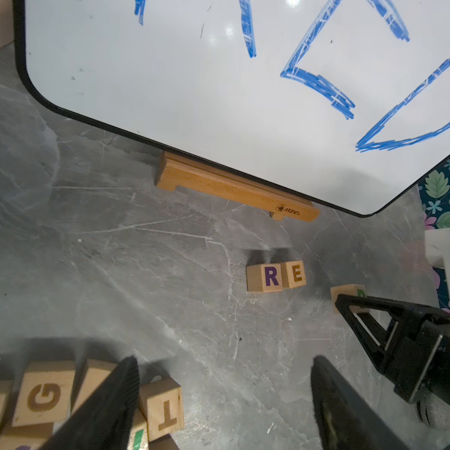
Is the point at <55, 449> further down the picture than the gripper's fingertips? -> yes
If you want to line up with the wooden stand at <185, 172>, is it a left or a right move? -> left
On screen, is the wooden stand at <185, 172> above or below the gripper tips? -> above
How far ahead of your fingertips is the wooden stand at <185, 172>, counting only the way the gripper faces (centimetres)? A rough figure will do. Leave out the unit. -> 15
